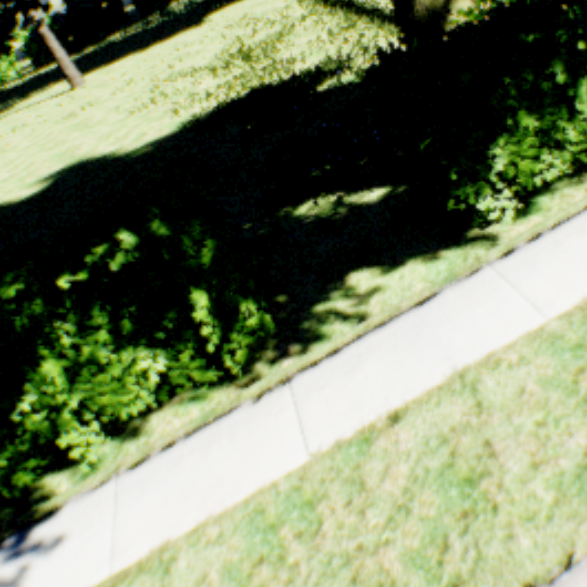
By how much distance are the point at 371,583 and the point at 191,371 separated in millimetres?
3440

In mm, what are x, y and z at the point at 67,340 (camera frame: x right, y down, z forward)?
(-2013, 363, 6864)

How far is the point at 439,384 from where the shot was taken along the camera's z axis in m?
5.85

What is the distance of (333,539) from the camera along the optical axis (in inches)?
205

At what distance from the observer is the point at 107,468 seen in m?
7.28

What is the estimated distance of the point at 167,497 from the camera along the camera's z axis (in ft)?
21.3

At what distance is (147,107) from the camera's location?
22.3 m

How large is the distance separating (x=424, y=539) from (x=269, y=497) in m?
1.46

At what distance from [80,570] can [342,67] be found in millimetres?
12013

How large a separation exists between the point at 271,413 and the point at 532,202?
11.6ft

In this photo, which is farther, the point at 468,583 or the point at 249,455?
the point at 249,455

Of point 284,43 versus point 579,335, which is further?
point 284,43

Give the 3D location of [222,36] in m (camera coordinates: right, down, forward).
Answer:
(-2.82, -10.49, 27.97)

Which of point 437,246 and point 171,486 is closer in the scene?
point 171,486

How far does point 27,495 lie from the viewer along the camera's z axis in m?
7.81

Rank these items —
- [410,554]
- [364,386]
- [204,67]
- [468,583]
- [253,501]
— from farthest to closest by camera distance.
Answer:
[204,67]
[364,386]
[253,501]
[410,554]
[468,583]

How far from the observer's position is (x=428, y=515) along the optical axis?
4.94 metres

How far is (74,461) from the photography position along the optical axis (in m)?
7.87

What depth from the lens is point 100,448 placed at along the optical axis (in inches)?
290

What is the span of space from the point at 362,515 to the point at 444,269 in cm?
294

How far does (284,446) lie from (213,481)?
662 millimetres

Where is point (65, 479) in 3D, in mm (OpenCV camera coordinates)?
(-2203, 1764, 7692)

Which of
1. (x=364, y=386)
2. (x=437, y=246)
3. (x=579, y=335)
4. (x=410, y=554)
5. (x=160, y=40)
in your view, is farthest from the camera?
(x=160, y=40)
